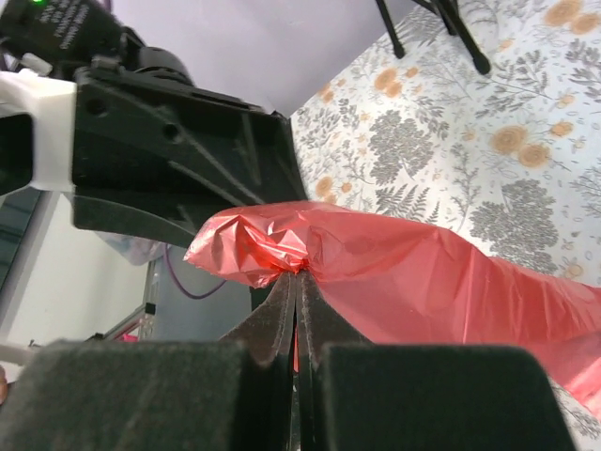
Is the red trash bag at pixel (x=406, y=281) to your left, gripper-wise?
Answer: nope
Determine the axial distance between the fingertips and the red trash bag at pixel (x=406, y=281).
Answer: 0.010 m
